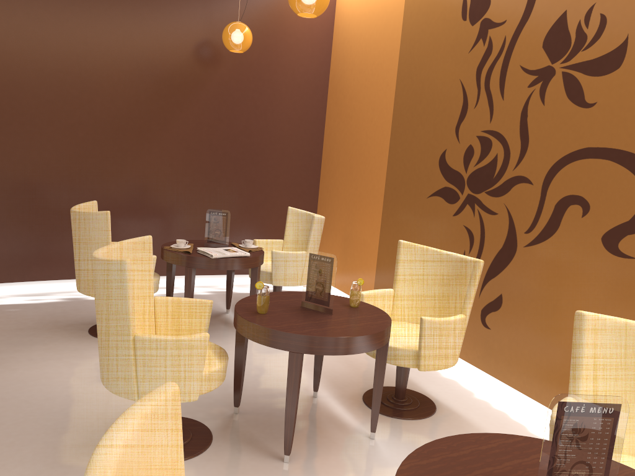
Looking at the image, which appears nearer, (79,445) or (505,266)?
(79,445)

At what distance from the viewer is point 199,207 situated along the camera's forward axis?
20.0 feet

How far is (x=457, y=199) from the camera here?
4320 millimetres

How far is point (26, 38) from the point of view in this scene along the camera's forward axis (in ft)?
16.3

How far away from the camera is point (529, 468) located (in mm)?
1608

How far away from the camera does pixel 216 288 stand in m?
6.12

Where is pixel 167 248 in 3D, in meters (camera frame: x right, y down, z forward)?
(-1.23, 0.09, 4.51)

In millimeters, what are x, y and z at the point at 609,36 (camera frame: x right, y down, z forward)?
(1668, -1151, 3136)

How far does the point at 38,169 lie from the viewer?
520 cm

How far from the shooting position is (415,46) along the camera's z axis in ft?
16.1

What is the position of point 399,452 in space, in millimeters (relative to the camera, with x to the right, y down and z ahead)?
(442, 1155, 2957)

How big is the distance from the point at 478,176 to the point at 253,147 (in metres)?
2.95

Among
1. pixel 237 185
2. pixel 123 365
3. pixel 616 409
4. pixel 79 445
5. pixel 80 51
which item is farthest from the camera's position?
pixel 237 185

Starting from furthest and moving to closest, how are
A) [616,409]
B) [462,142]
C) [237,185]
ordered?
[237,185]
[462,142]
[616,409]

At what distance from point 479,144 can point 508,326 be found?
4.43 ft

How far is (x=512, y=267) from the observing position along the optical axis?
12.4 ft

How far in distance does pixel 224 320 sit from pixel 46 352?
1.55 metres

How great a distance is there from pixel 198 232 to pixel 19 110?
2.11m

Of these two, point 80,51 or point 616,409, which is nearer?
point 616,409

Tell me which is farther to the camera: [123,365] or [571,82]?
[571,82]

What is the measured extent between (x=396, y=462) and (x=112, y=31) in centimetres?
472

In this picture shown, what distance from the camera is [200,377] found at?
255cm

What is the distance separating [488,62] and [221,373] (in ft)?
9.61
